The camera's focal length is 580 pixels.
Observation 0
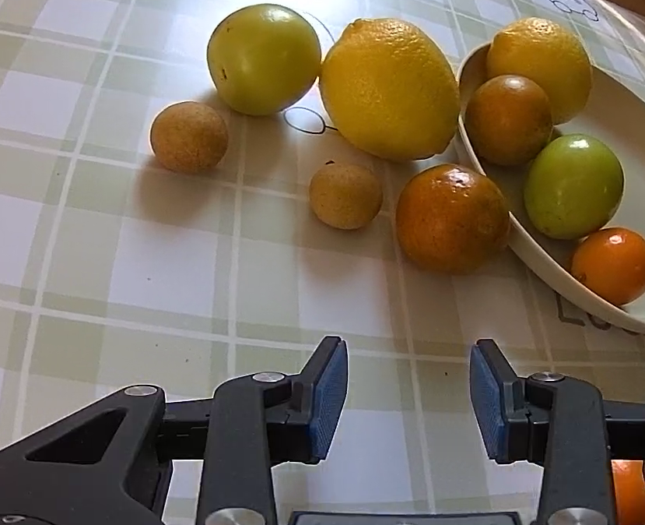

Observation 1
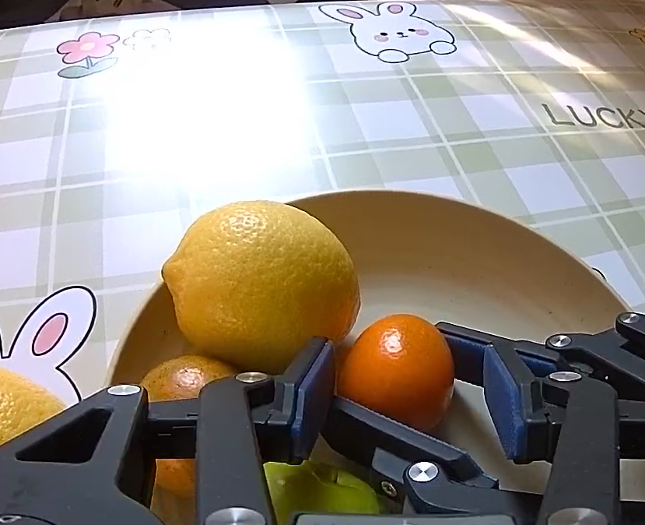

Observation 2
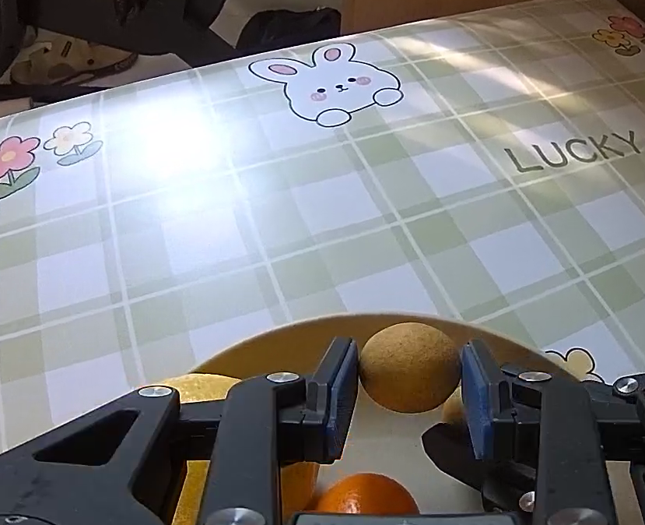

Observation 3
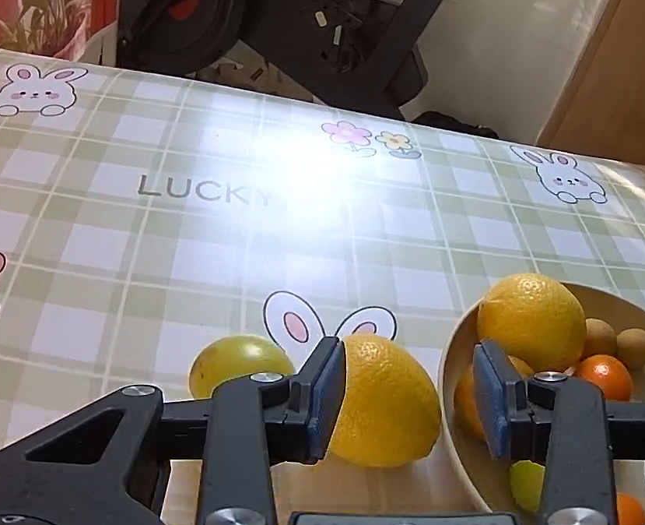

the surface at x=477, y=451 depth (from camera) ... 26.6 cm.
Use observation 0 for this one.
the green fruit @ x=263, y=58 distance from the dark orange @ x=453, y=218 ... 9.4 cm.
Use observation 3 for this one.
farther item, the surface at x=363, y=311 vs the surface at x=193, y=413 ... The surface at x=363, y=311.
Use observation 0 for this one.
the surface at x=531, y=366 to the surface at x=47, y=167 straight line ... 20.2 cm.
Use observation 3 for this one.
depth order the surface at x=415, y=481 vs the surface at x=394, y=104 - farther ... The surface at x=394, y=104.
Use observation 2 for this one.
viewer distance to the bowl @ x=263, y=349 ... 20.2 cm.
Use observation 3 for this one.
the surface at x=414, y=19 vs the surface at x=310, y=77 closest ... The surface at x=414, y=19.
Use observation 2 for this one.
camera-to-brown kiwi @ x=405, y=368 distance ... 13.8 cm.
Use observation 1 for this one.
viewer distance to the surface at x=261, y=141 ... 28.3 cm.
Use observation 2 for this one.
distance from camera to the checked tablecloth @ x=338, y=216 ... 27.3 cm.
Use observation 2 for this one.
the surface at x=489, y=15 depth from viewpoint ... 41.1 cm.
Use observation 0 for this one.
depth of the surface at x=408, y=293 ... 22.2 cm.
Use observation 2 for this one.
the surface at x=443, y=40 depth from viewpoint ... 37.6 cm.
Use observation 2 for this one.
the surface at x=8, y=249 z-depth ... 26.0 cm.
